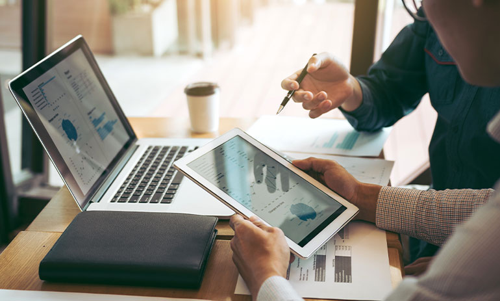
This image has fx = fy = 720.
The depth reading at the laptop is 1.151 m.
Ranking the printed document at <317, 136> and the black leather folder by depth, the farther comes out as the printed document.
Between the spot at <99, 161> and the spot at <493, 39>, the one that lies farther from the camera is the spot at <99, 161>.
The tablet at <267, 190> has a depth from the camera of 1.002 m.
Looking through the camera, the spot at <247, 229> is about 0.925 m away.
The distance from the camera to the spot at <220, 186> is 0.986 m.
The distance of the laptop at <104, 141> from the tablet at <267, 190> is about 0.306 m.
